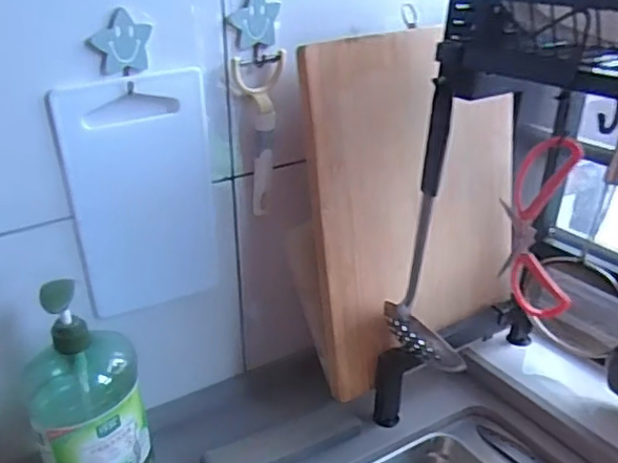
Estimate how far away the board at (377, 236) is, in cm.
73.6
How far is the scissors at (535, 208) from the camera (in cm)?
51.4
